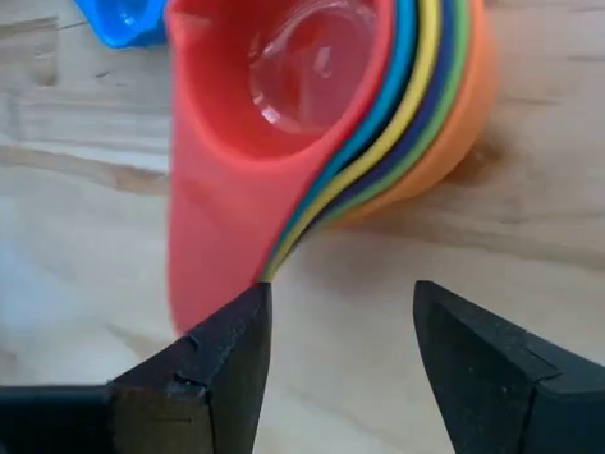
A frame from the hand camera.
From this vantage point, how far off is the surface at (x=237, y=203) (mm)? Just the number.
104
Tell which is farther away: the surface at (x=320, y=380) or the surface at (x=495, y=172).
surface at (x=320, y=380)
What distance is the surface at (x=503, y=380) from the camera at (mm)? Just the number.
66
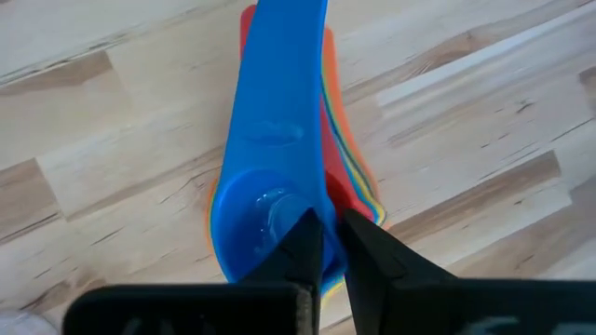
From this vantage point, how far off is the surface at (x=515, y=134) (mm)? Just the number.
217
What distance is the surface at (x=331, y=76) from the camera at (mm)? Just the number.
197
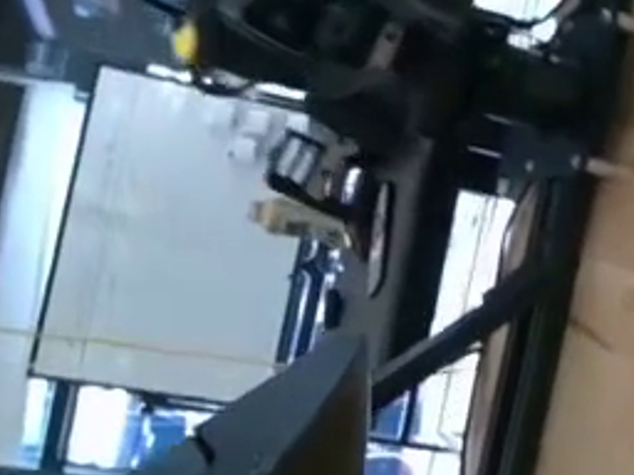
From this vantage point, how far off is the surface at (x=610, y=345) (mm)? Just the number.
501
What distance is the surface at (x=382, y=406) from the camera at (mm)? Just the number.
574
